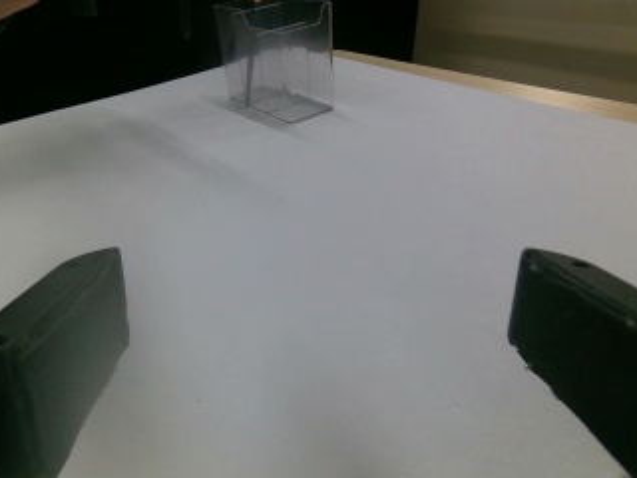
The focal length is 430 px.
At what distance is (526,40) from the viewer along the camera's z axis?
54.76 inches

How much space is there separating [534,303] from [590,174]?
0.27 meters

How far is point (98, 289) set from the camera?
0.07m

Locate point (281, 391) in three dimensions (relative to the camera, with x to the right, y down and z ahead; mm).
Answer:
(-16, 64, 182)

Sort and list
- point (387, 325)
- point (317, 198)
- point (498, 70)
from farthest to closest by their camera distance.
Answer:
point (498, 70), point (317, 198), point (387, 325)

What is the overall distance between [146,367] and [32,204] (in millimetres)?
220

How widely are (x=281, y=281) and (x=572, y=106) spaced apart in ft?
1.25

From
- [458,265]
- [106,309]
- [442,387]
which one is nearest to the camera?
[106,309]

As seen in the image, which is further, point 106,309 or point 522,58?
point 522,58

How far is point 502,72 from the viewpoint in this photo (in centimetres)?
148.0

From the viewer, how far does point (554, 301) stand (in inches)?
3.15

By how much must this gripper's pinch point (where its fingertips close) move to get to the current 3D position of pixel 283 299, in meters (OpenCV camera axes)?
(-0.017, 0.025, 0.114)

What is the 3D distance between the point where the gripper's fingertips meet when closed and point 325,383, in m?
0.09

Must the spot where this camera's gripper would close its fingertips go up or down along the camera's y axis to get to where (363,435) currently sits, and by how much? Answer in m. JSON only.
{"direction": "down", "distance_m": 0.067}

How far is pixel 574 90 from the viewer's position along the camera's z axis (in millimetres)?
1376

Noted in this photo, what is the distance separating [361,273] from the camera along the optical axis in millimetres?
240

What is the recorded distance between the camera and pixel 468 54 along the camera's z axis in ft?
5.00

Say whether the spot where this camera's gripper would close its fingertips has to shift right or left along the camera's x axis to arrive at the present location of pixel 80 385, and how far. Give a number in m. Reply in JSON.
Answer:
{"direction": "left", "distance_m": 0.034}

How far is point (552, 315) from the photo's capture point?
0.08 m

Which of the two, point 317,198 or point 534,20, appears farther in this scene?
point 534,20

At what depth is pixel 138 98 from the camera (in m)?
0.53

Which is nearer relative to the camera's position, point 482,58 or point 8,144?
point 8,144

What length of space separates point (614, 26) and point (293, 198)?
1359 mm

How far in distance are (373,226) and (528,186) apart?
0.11 metres

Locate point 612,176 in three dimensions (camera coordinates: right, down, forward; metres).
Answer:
(0.196, -0.042, 0.307)

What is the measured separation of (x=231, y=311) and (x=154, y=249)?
8.3 cm

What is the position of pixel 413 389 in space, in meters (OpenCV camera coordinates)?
(0.038, 0.061, 0.179)
